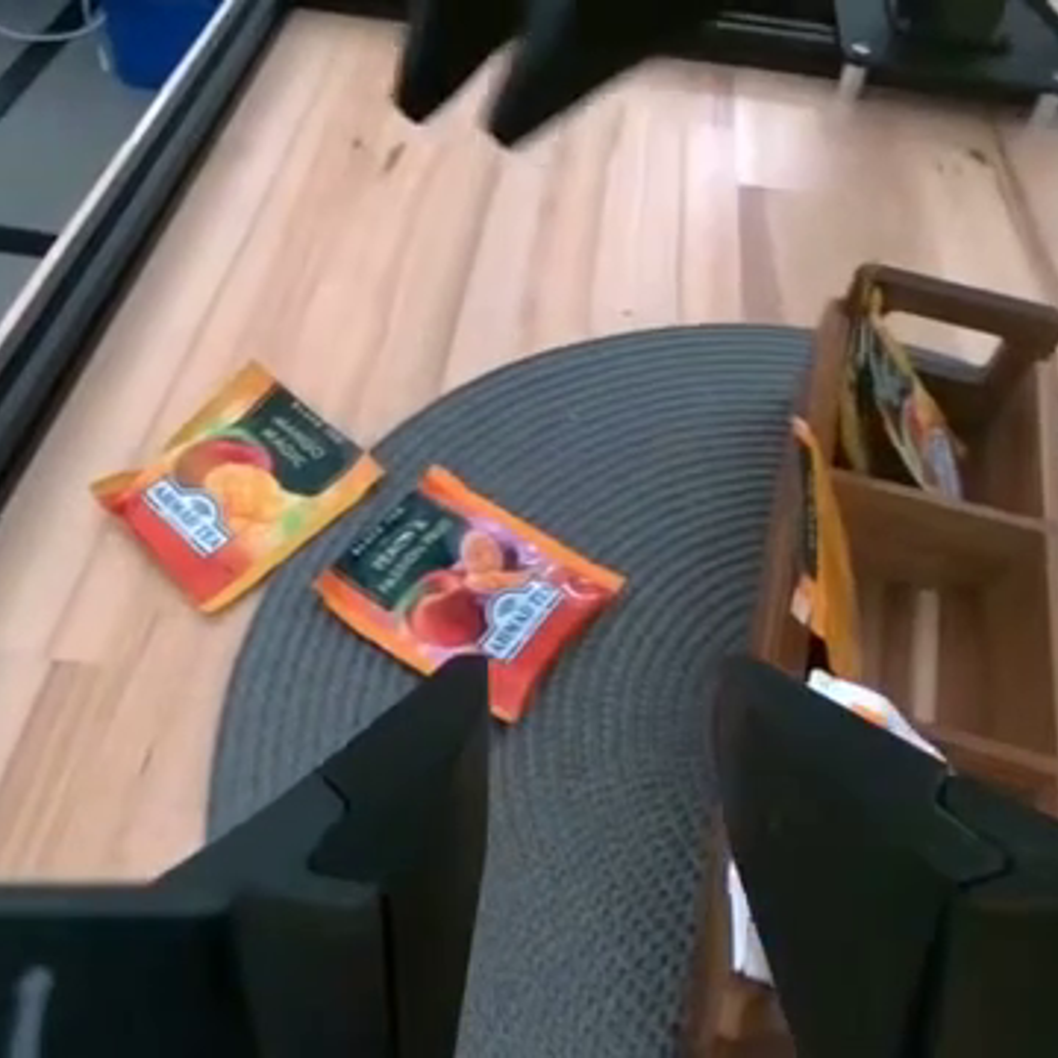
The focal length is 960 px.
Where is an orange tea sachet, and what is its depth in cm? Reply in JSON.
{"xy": [448, 583], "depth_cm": 29.6}
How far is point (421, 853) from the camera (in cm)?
6.8
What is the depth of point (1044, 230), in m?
0.453
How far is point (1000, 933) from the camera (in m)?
0.053
